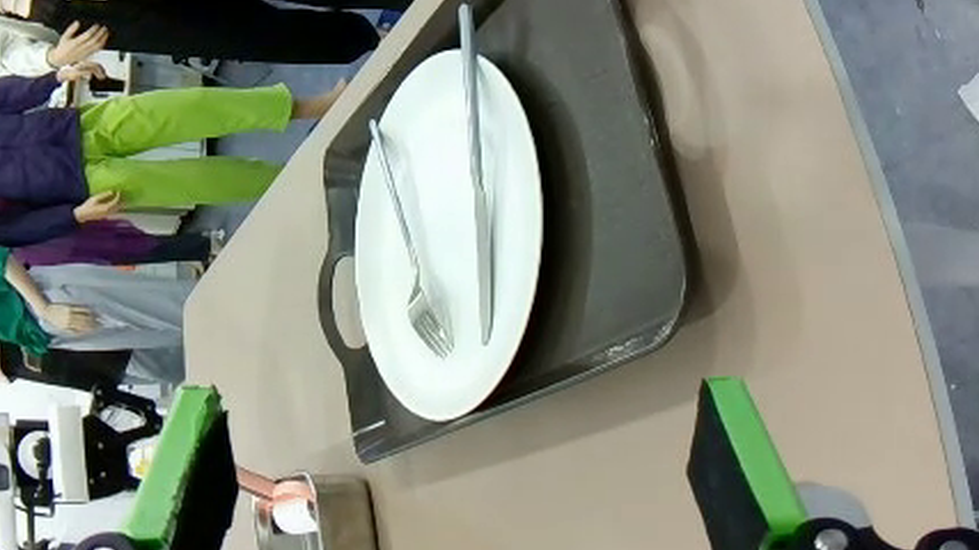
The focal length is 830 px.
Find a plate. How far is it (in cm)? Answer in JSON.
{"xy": [425, 138], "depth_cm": 62.1}
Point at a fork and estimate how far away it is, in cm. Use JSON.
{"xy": [425, 321], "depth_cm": 59.8}
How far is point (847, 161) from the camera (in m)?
0.335
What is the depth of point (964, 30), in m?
1.133
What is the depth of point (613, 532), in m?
0.433
